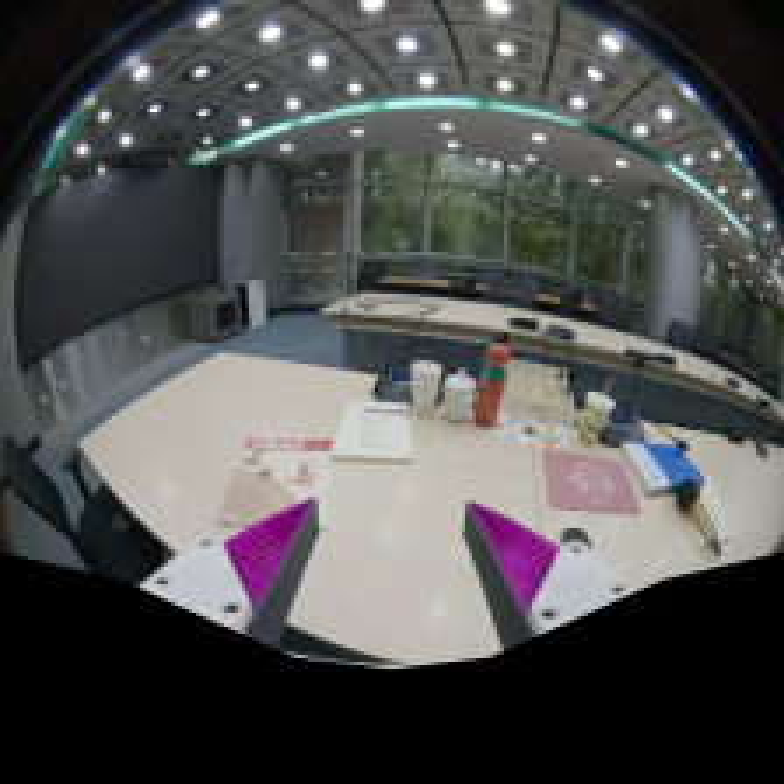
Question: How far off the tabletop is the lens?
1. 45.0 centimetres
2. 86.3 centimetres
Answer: 1.

